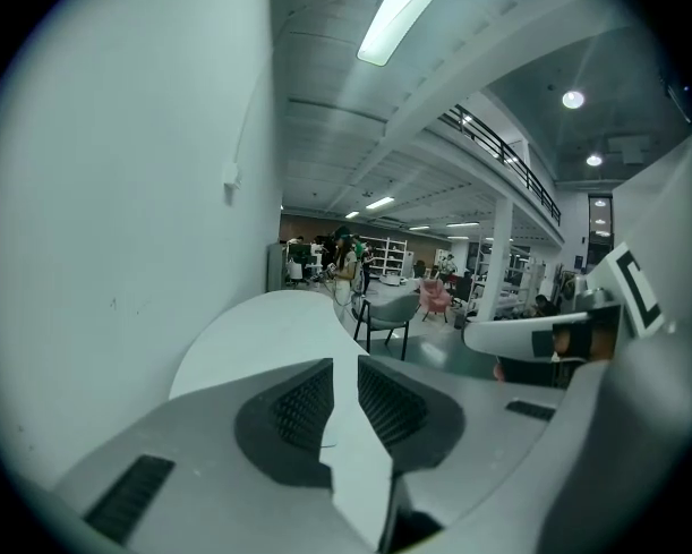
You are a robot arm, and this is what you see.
**Question:** What is the distance between the camera and the spot at pixel column 300, row 330? Report lengths in cm. Leave out the unit.
**Answer:** 64

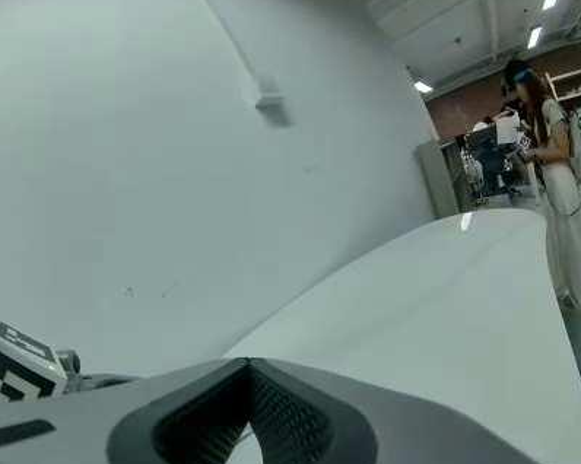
**Question:** What is the distance between the camera and the spot at pixel column 329, row 283? Report lengths in cm. Leave out the unit.
**Answer:** 60

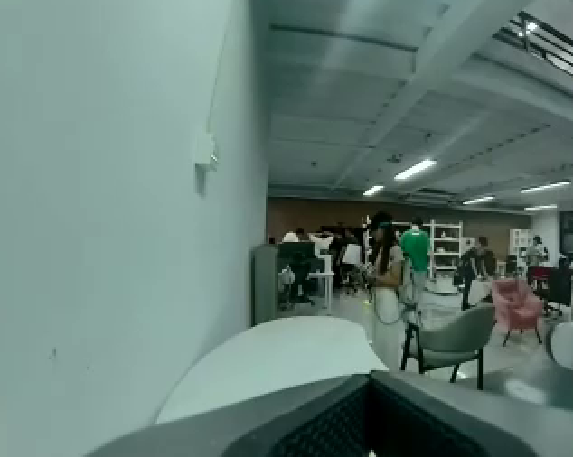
**Question:** What is the distance between the camera and the spot at pixel column 532, row 396? Report lengths in cm. Leave out the unit.
**Answer:** 125

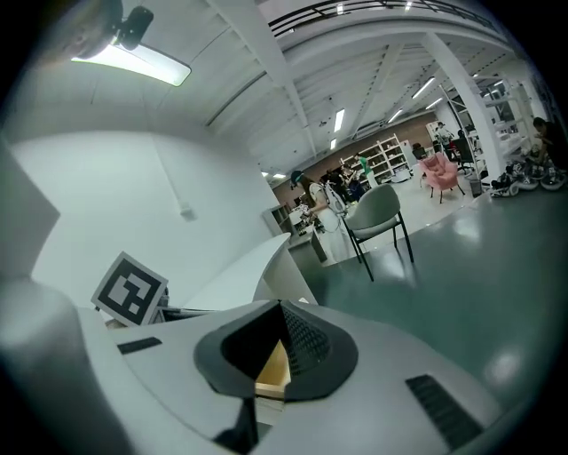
**Question:** What is the distance between the camera and the spot at pixel column 162, row 211? Report lengths in cm. Leave out the unit.
**Answer:** 75

